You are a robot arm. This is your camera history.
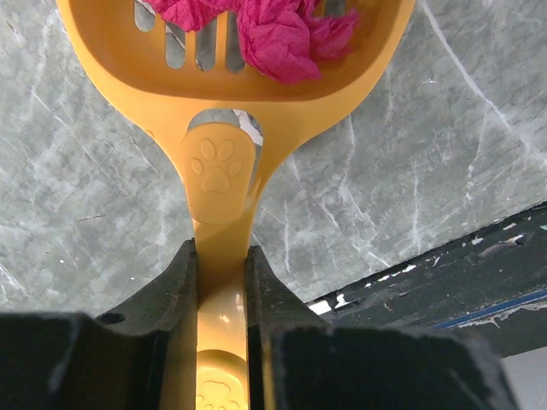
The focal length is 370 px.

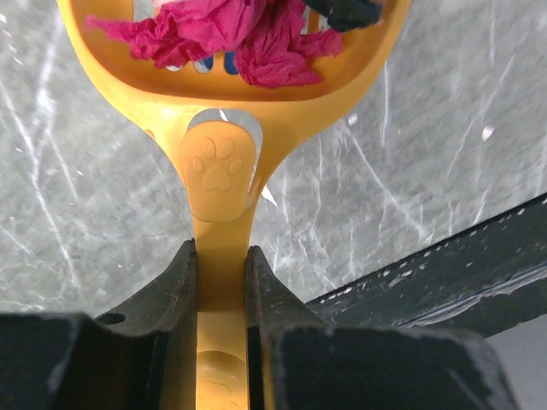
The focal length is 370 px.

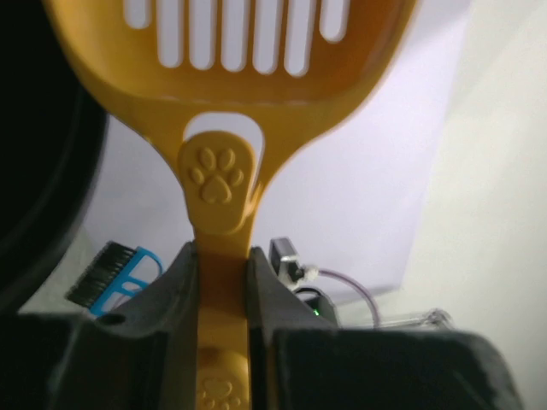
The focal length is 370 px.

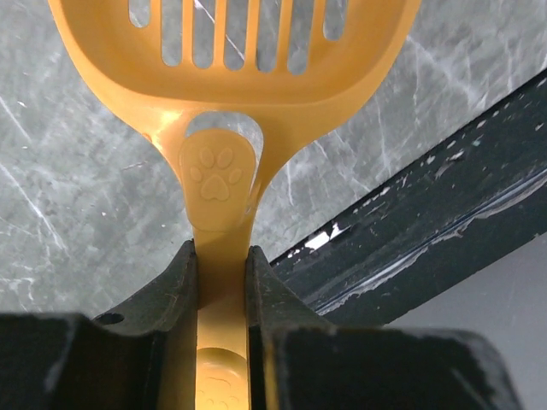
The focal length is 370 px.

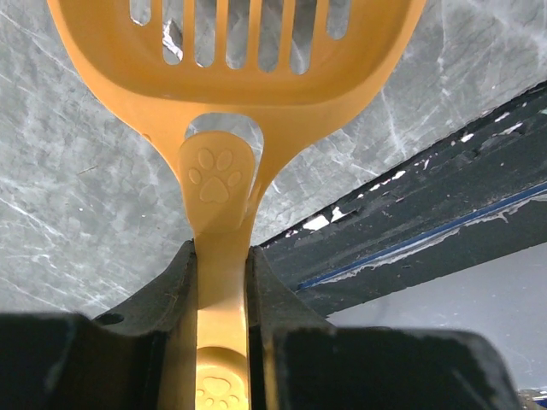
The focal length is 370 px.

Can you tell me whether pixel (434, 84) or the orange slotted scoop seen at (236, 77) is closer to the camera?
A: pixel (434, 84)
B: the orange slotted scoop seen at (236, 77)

B

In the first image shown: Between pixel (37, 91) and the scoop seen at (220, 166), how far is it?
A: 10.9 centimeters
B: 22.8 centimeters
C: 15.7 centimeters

A

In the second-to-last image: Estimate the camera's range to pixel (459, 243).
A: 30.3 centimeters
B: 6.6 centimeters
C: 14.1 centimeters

A

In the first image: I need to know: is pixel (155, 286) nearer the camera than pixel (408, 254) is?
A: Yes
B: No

A

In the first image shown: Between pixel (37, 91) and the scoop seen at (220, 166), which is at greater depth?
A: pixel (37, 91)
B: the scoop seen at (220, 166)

A

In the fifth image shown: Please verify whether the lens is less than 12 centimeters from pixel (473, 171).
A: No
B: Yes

A

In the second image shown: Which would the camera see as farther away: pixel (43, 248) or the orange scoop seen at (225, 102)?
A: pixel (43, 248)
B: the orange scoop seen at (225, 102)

A

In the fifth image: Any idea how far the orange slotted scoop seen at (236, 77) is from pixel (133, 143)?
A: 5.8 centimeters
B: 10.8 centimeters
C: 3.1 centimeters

B

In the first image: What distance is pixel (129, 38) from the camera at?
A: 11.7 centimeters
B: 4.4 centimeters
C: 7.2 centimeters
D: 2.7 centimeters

A

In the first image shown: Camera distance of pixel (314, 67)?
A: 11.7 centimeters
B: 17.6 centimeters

A

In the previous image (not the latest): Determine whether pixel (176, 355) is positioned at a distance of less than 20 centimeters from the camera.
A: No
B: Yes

B

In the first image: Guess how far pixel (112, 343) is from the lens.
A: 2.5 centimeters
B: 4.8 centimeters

B

